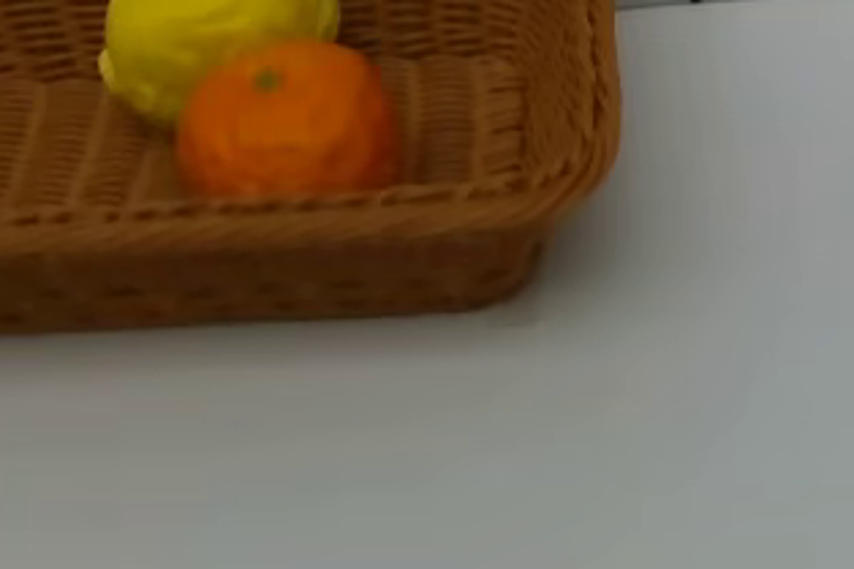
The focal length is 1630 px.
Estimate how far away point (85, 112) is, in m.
0.64
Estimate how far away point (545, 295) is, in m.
0.57
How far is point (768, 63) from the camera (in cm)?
64.4
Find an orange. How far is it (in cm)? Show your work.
Location: (295, 115)
Opposite edges: (183, 117), (395, 117)
Size in pixels = 395 - 183 = 212 px
True size ≈ 7.0 cm
Distance from the camera = focal length * true size / size in pixels = 1630 * 7.0 / 212 = 53.8 cm
